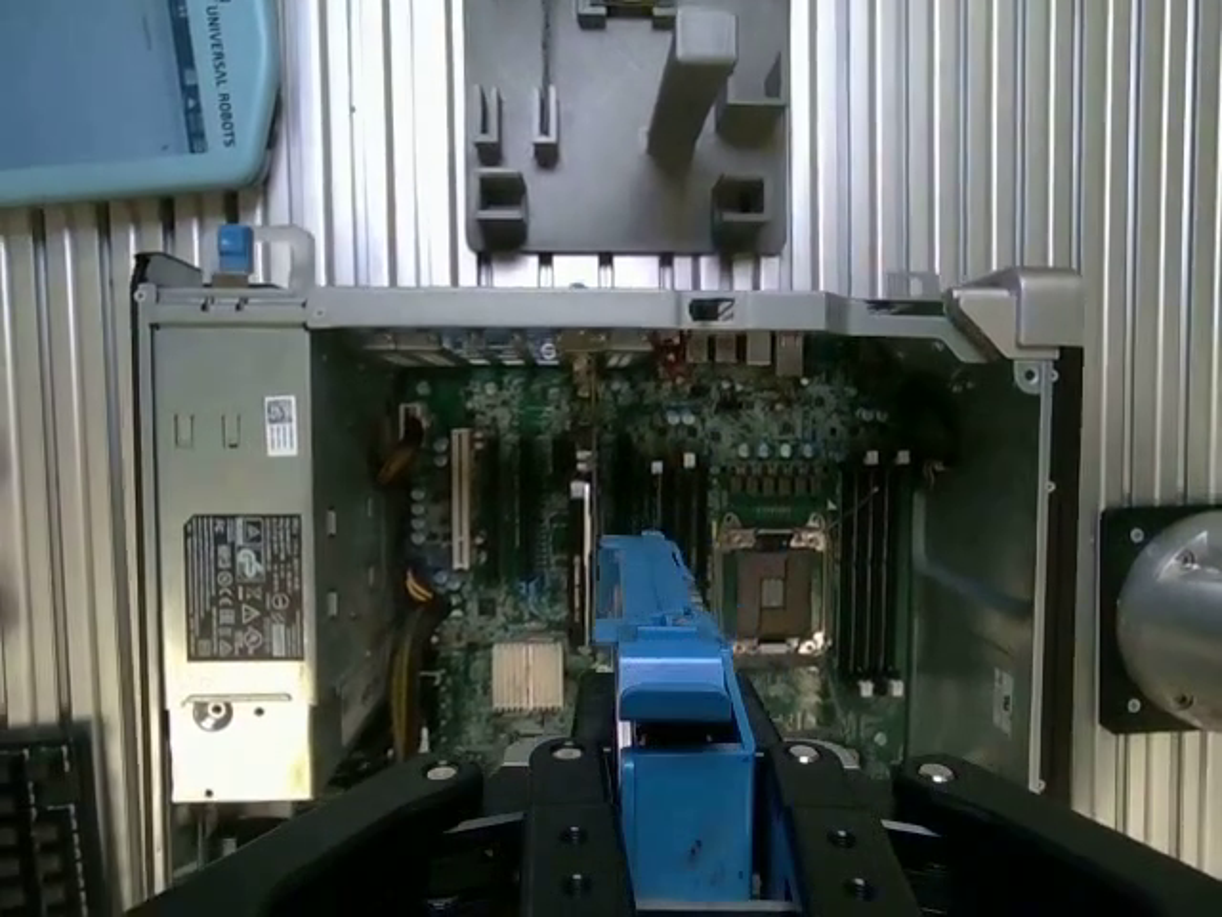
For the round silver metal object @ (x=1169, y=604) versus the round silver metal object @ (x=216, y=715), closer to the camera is the round silver metal object @ (x=216, y=715).
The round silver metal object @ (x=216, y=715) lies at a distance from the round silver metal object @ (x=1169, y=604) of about 0.565 m.
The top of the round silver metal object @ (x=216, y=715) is 0.169 m above the work surface.
